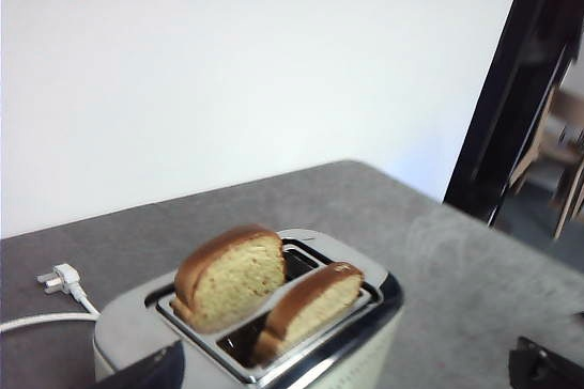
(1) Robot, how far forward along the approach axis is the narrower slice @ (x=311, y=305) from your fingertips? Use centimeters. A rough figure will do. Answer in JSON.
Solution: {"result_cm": 20}
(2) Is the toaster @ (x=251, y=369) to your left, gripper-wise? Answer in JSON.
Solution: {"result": true}
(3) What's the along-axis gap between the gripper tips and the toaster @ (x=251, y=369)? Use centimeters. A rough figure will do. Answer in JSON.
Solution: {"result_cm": 17}
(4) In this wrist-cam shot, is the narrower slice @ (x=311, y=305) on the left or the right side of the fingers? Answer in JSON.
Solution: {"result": "left"}
